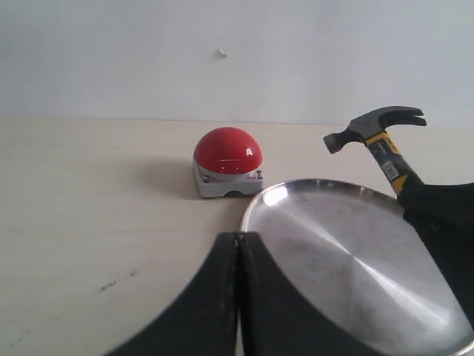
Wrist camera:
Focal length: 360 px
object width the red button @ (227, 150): 9.4 cm
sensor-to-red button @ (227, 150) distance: 46.1 cm
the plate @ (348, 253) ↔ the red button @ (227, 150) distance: 18.6 cm
